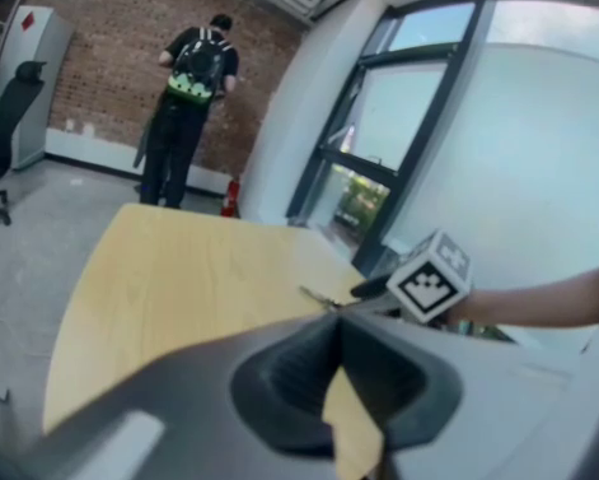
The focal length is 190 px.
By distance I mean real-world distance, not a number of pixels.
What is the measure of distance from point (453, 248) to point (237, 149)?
102.58 inches

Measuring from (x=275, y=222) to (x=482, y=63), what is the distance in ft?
6.14

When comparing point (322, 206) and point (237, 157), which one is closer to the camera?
point (322, 206)

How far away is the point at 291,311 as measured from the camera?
35.4 cm

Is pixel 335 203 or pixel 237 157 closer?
pixel 335 203

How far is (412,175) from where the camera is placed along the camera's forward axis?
0.74 meters

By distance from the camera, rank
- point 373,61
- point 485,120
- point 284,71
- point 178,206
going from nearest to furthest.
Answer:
1. point 485,120
2. point 373,61
3. point 178,206
4. point 284,71

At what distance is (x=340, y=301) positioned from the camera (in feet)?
1.40

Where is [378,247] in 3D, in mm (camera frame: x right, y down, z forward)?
(400, 45, 926)

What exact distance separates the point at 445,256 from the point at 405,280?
5.3cm

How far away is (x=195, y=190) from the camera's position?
7.606ft

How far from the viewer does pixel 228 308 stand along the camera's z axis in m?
0.31

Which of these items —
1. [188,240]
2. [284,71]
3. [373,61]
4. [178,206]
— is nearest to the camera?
[188,240]

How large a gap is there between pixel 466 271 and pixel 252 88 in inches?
106.45

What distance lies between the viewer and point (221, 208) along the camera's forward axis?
7.114 ft

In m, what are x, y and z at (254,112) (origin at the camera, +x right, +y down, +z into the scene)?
(-0.618, -1.574, 2.124)

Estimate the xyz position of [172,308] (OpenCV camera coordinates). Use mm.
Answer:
(-190, 104, 265)

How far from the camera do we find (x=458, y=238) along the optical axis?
2.070 feet

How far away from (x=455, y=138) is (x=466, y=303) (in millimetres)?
877

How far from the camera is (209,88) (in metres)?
1.04

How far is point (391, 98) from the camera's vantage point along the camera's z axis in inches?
40.49

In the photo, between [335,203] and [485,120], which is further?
[335,203]

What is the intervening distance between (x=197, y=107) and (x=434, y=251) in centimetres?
166.5
